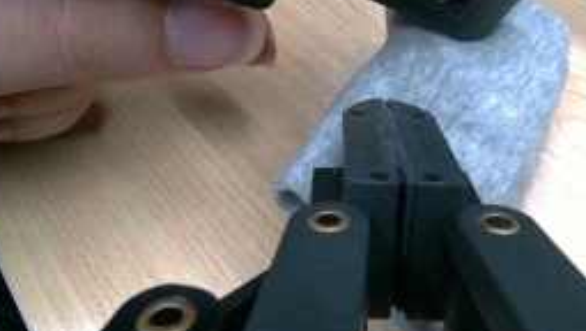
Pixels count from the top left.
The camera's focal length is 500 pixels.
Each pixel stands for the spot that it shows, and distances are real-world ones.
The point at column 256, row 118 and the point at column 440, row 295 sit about 8.6 cm from each other.
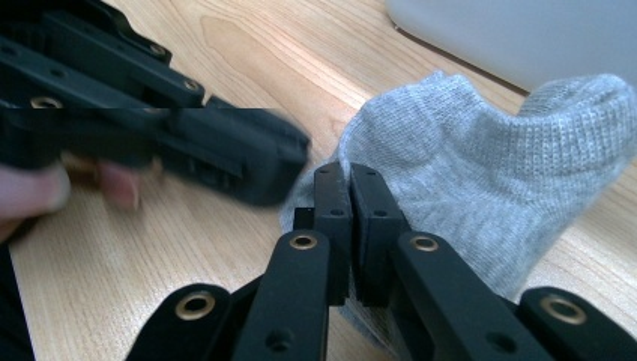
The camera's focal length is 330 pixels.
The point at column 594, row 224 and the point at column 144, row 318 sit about 15.7 cm from each other.
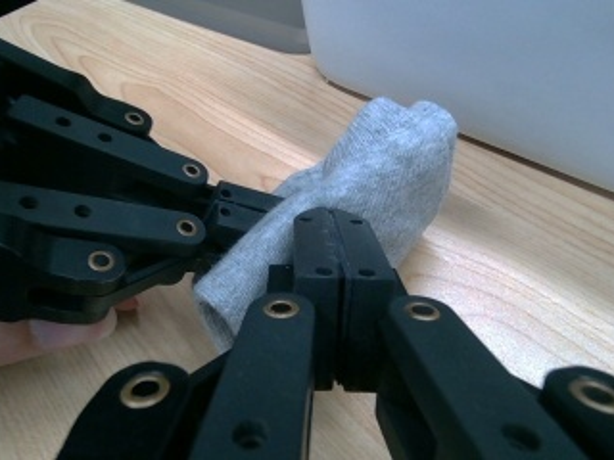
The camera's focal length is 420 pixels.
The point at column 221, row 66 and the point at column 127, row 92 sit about 5.7 cm from each other.
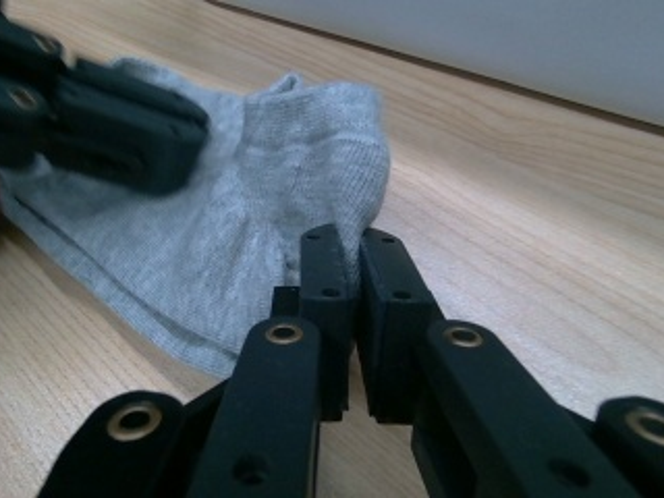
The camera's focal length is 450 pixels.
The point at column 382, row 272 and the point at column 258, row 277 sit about 3.2 cm from each other.
